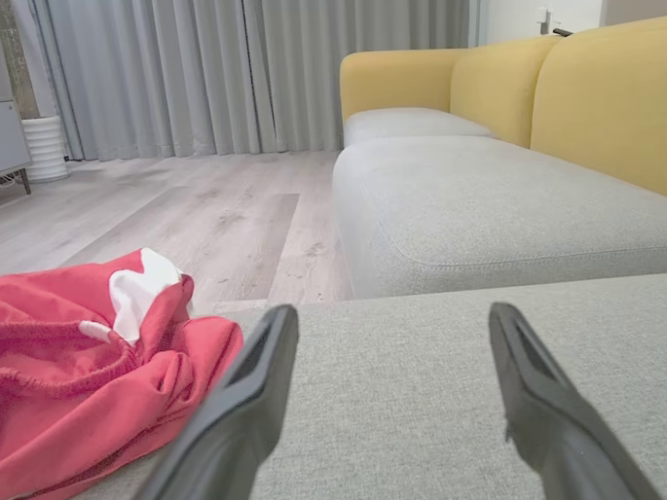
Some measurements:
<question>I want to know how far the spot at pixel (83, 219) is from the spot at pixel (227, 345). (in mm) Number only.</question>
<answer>2096</answer>
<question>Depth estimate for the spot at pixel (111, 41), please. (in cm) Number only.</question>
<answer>344.3</answer>
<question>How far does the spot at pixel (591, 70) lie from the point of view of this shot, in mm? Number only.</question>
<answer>1186</answer>
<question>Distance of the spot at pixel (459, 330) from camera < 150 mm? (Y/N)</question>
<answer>N</answer>
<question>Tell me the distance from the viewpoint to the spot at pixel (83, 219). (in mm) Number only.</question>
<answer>2156</answer>
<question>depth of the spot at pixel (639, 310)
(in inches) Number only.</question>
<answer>14.0</answer>
